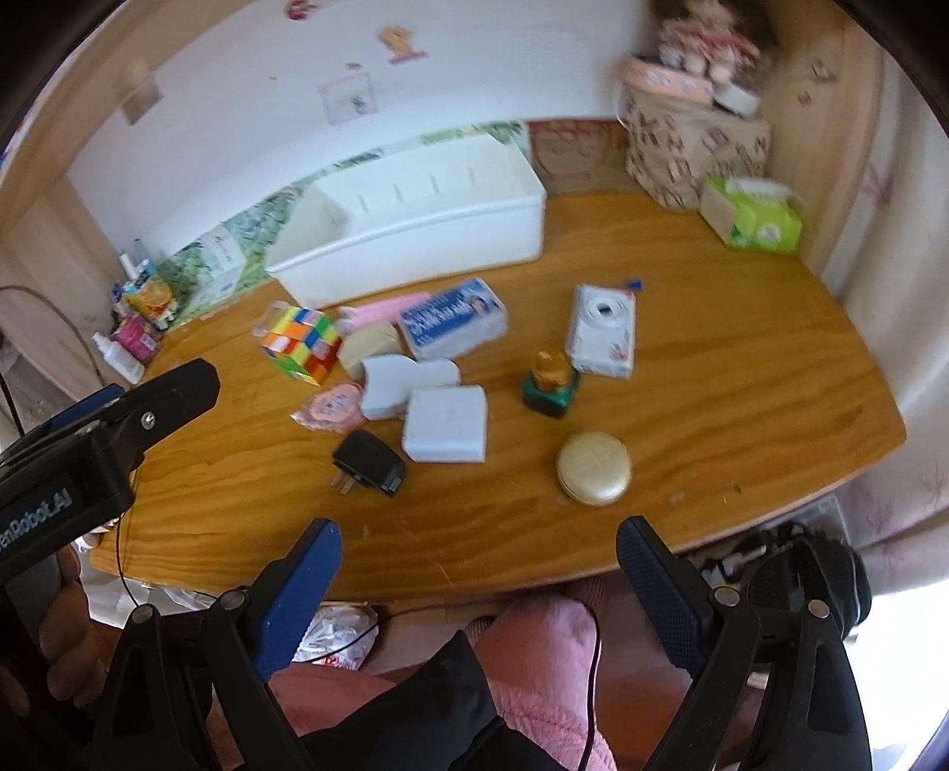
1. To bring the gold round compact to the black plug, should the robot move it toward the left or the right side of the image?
Left
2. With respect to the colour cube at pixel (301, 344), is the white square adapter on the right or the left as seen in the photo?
Right
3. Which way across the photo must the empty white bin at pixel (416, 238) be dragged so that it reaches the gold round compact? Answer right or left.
Right
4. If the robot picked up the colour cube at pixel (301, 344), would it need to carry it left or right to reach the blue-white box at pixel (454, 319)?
Right
